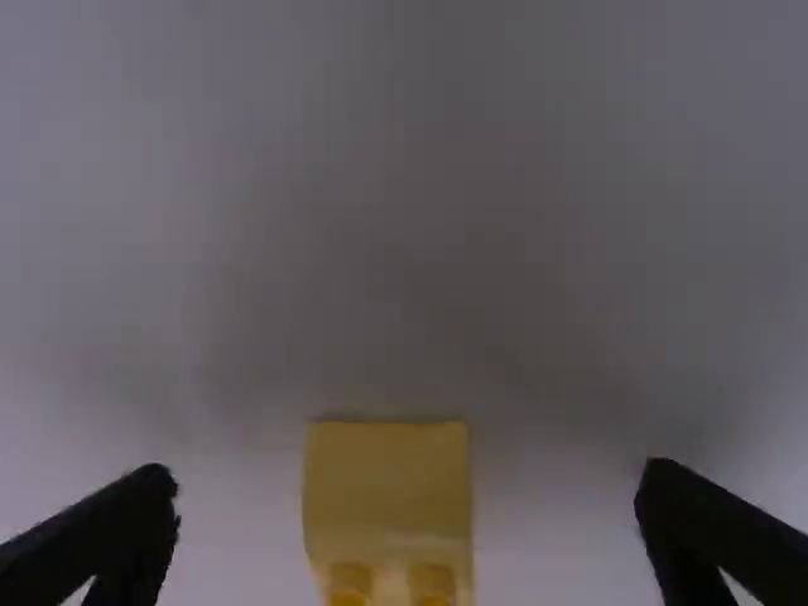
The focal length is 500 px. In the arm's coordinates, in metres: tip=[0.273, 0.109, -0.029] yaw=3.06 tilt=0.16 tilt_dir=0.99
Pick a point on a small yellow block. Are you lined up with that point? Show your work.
Small yellow block: at (388, 486)
Where the gripper would land: (409, 490)
Gap right in the picture ≈ -0.003 m
Gap up in the picture ≈ 0.002 m
Picture right, in the arm's axes = (cos(yaw), sin(yaw)) = (cos(3.06), sin(3.06)) = (-0.997, 0.082)
Picture up, in the arm's axes = (-sin(yaw), cos(yaw)) = (-0.082, -0.997)
Move = gap right × picture right + gap up × picture up = -0.003 × (-0.997, 0.082) + 0.002 × (-0.082, -0.997) = (0.003, -0.002) m
New position = tip + move = (0.273, 0.109) + (0.003, -0.002) = (0.276, 0.107) m
Length of the move = √(0.003² + (-0.002)²) = 0.004 m
Lined up (within 0.02 m)? 0.004 < 0.02, so yes
